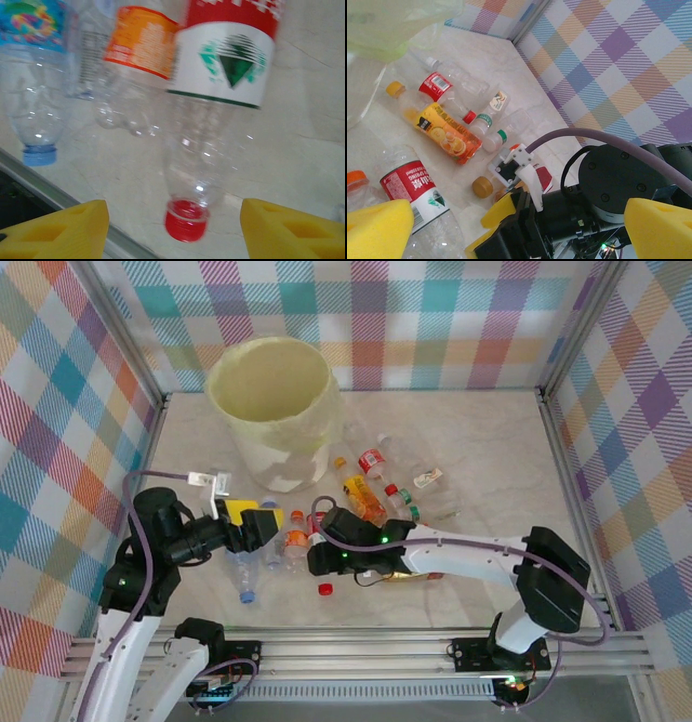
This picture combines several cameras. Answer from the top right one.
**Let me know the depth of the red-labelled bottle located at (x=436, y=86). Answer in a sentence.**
Along the camera's viewing axis, the red-labelled bottle located at (x=436, y=86) is 0.437 meters out.

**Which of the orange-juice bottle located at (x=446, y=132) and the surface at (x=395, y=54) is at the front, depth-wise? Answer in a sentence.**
Of the orange-juice bottle located at (x=446, y=132) and the surface at (x=395, y=54), the one in front from the camera's view is the surface at (x=395, y=54).

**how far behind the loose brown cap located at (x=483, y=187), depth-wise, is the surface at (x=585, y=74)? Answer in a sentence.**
From the camera, the surface at (x=585, y=74) is more distant than the loose brown cap located at (x=483, y=187) by 0.434 meters.

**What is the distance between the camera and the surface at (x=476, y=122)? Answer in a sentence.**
From the lens, the surface at (x=476, y=122) is about 0.471 meters away.

